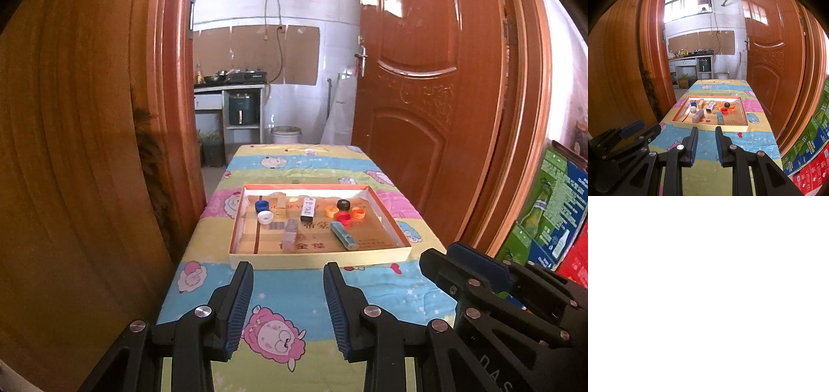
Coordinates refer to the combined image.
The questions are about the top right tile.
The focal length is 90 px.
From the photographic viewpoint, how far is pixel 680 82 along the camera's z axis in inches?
82.50

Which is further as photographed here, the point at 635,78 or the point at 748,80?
the point at 748,80

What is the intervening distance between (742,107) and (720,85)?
371 mm

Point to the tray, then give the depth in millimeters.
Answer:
(744, 111), 385 millimeters

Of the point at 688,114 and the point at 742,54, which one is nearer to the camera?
the point at 688,114

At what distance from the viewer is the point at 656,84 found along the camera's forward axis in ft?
1.265

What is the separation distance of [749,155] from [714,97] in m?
0.457

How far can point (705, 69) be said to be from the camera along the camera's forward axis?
77.02 inches

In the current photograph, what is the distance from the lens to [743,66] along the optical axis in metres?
1.553

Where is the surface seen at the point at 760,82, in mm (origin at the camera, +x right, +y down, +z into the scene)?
(566, -243, 840)

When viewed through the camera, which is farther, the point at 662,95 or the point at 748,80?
the point at 748,80

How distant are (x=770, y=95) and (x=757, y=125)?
0.555 meters

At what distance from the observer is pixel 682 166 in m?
0.067

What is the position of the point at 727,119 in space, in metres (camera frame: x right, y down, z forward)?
(0.082, 0.062, 0.379)

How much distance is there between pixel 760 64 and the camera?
0.772 m

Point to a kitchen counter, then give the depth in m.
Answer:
(690, 57), 1.708 m

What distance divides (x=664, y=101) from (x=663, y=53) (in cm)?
25.9

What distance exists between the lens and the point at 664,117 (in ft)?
1.395

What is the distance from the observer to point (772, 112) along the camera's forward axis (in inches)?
27.59
